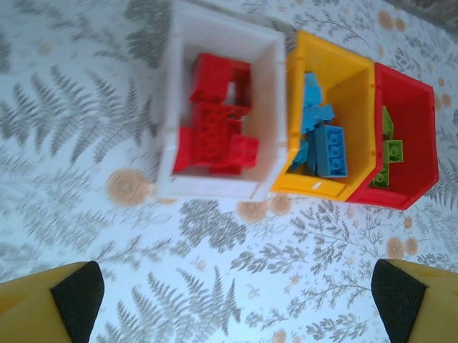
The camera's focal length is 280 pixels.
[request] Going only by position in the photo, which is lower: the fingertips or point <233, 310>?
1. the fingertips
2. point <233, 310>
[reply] 2
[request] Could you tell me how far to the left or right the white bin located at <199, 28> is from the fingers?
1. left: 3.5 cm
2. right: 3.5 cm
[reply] 1
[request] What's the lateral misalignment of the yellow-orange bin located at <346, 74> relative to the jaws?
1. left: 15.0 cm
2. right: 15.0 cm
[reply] 2
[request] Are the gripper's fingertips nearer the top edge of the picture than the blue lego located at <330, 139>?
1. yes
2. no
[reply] 2
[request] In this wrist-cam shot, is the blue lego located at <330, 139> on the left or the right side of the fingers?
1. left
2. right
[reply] 2
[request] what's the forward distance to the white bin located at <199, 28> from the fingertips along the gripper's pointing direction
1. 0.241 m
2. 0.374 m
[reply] 1
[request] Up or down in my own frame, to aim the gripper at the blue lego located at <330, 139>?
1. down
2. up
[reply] 1
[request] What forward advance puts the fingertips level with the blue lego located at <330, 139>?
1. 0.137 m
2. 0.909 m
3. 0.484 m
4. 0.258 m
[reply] 4
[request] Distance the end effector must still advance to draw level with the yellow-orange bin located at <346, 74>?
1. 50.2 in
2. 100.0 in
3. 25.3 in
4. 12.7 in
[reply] 4
